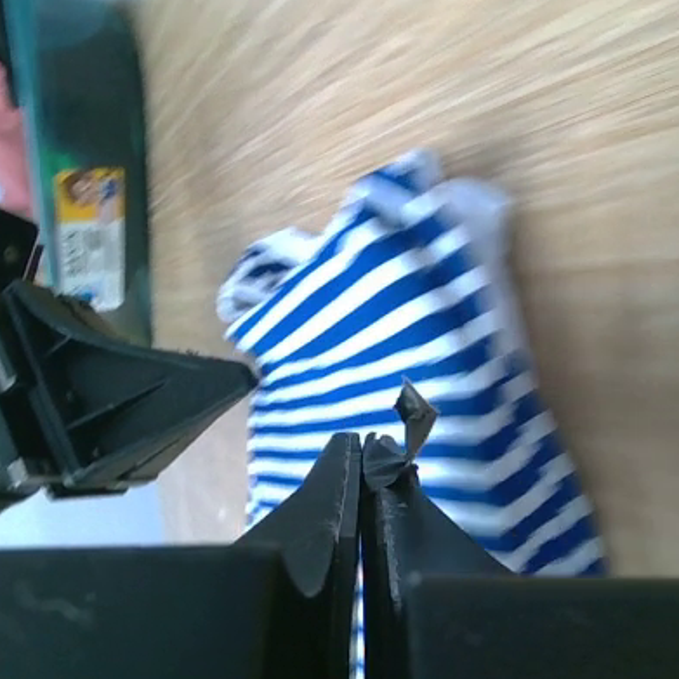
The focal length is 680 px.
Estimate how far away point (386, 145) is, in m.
0.202
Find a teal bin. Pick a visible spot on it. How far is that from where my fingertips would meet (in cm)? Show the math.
Where the fingertips would meet: pixel (363, 451), depth ~ 14.9 cm
Teal bin: pixel (73, 56), depth ~ 46.6 cm
Ahead = object depth - fingertip depth = 46.6 - 14.9 = 31.7 cm
Right of the fingertips ~ -20.6 cm
Down from the fingertips ~ -23.4 cm
Total distance = sqrt(ahead**2 + right**2 + down**2) = sqrt(31.7**2 + (-20.6)**2 + (-23.4)**2) = 44.5 cm
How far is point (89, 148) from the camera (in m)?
0.495
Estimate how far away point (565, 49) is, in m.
0.135
